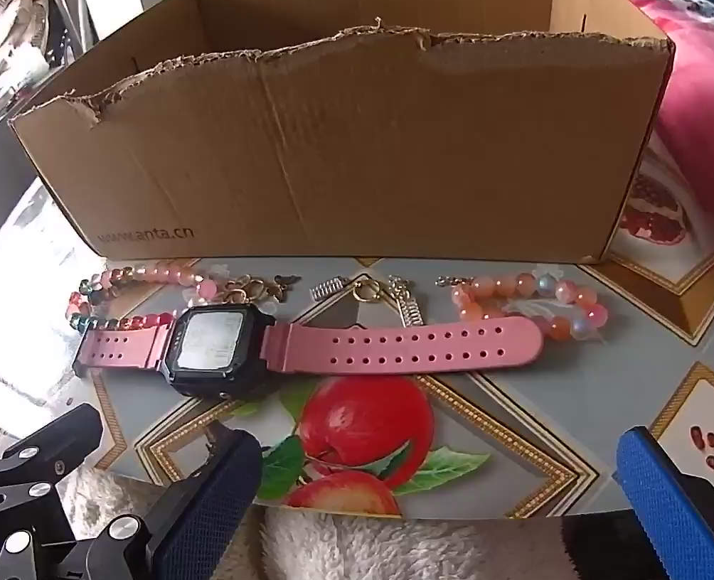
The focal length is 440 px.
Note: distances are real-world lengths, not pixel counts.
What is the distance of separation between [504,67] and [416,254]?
99 millimetres

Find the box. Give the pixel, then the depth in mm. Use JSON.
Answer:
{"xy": [343, 154], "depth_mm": 168}

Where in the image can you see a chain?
(407, 303)

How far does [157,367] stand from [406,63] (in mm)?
160

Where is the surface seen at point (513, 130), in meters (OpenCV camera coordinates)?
(0.055, -0.060, 0.145)

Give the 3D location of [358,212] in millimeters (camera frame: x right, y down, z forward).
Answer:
(0, -34, 190)

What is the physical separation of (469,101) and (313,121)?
2.29 inches

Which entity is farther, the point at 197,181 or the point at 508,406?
the point at 197,181

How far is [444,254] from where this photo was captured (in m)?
0.201

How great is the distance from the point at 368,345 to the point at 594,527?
0.114m

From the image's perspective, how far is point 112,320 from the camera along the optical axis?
8.30 inches

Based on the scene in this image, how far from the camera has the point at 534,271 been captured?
18.8 centimetres

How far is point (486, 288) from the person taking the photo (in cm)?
18.3

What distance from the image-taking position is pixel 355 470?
0.480 ft

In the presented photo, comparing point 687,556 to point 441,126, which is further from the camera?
point 441,126

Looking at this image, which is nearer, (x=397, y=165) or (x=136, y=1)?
(x=397, y=165)

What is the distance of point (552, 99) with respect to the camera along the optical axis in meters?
0.132

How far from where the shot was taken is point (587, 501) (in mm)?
123

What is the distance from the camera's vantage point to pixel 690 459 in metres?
0.120

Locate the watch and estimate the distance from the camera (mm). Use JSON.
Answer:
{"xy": [216, 350], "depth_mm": 171}

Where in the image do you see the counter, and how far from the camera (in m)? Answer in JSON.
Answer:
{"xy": [572, 417], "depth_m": 0.143}

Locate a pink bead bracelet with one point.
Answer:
[528,303]
